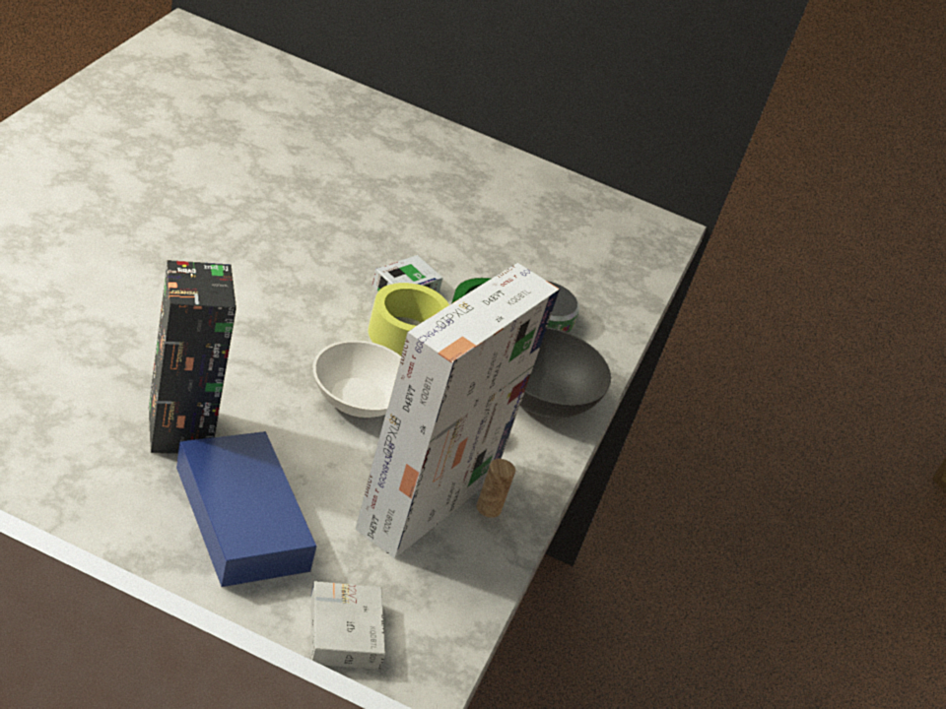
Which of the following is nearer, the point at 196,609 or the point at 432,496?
the point at 196,609

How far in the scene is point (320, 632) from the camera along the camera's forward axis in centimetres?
140.6

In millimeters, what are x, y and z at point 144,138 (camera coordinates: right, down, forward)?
(-471, -310, 2044)

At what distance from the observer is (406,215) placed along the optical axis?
2052 mm

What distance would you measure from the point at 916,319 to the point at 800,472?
0.808 metres

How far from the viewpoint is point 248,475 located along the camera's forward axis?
5.004 feet

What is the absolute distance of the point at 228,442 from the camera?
1.555 meters

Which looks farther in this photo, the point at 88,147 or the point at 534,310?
the point at 88,147

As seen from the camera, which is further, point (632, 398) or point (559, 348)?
point (632, 398)

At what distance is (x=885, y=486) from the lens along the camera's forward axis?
3.117 meters

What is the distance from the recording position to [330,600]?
1441 millimetres

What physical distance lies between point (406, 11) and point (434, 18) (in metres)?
0.046

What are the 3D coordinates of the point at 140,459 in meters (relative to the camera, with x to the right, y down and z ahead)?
(-0.364, 0.115, 1.563)

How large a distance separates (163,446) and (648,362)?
104.8 cm

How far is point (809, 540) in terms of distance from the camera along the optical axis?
9.598 ft

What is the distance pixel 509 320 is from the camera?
143.6cm

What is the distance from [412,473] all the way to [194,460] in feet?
0.795

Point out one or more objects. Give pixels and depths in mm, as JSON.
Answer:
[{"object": "cylinder", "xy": [496, 487], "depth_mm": 1592}, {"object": "box", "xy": [453, 406], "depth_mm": 1431}]
